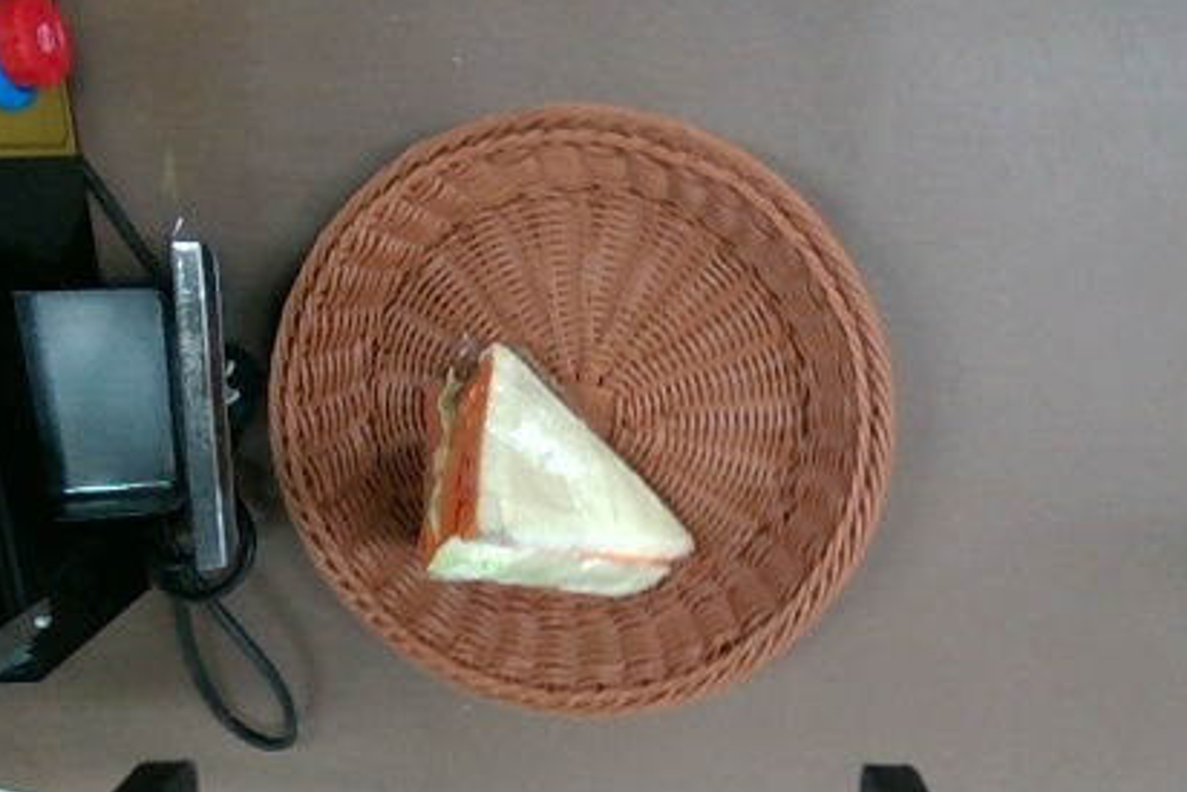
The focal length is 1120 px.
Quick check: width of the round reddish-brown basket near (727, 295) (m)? I'd put it at 0.290 m.
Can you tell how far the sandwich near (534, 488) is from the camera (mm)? The camera is 486 mm from the sandwich near (534, 488).
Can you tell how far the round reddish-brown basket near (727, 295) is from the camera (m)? 0.538 m from the camera.
